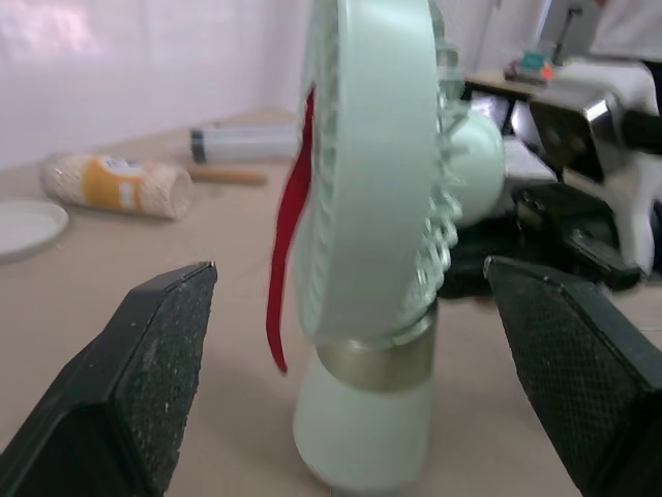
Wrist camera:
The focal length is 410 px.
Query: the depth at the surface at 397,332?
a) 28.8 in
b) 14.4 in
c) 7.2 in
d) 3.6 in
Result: c) 7.2 in
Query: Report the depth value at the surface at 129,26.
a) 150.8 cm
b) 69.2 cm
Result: b) 69.2 cm
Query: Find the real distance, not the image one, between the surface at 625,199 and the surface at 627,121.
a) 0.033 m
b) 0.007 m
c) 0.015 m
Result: a) 0.033 m
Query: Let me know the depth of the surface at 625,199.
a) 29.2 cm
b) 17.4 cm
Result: b) 17.4 cm
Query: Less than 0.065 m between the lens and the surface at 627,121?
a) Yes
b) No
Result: b) No
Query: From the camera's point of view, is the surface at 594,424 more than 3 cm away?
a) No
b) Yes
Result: b) Yes
